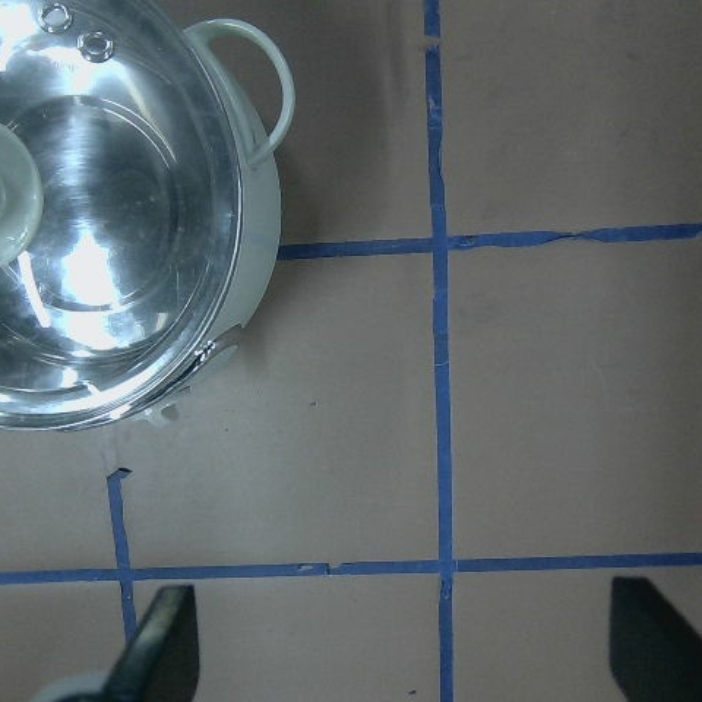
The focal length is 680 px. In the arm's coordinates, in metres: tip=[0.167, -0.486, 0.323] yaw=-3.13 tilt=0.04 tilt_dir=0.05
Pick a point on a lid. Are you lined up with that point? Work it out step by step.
Lid: pixel (31, 65)
Where the gripper would land: (385, 380)
Gap right in the picture ≈ -0.186 m
Gap up in the picture ≈ 0.192 m
Picture right, in the arm's axes = (cos(yaw), sin(yaw)) = (cos(-3.13), sin(-3.13)) = (-1.000, -0.012)
Picture up, in the arm's axes = (-sin(yaw), cos(yaw)) = (0.012, -1.000)
Move = gap right × picture right + gap up × picture up = -0.186 × (-1.000, -0.012) + 0.192 × (0.012, -1.000) = (0.188, -0.190) m
Target = tip + move = (0.167, -0.486) + (0.188, -0.190) = (0.355, -0.676) m
Length of the move = √(0.188² + (-0.190)²) = 0.267 m
Lined up (within 0.02 m)? 0.267 ≥ 0.02, so no
